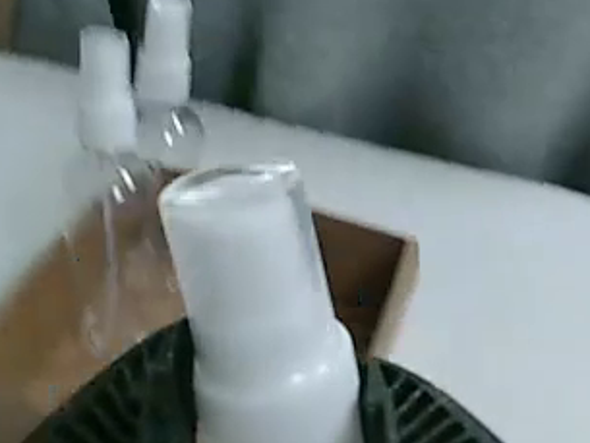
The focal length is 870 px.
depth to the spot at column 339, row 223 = 15.8 in
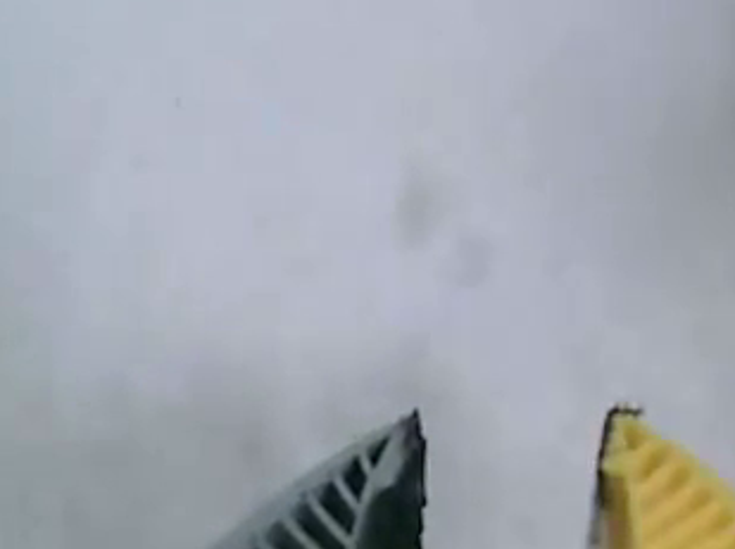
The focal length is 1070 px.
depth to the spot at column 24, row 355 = 7.7 in
